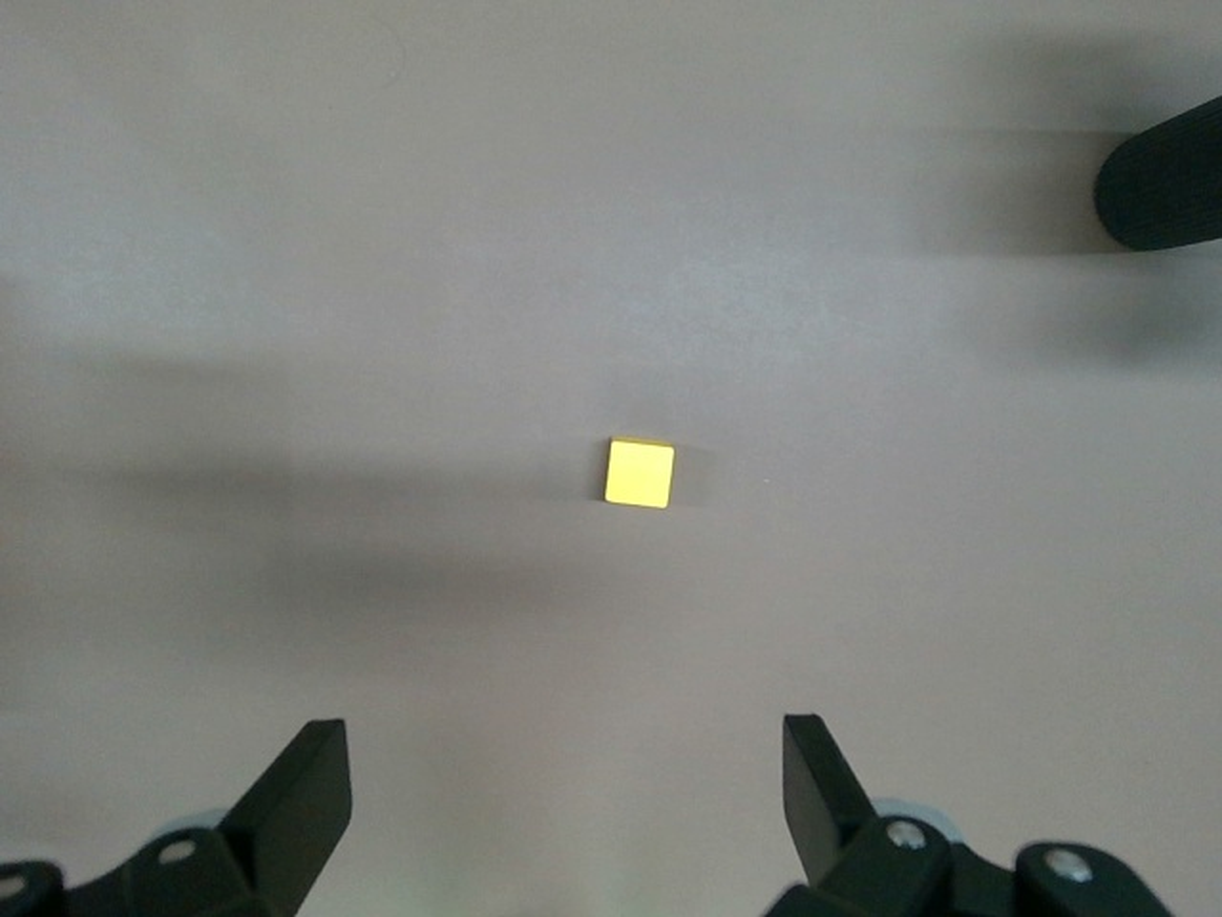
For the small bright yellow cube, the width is fifty millimetres.
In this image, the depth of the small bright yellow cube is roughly five hundred ninety-seven millimetres.
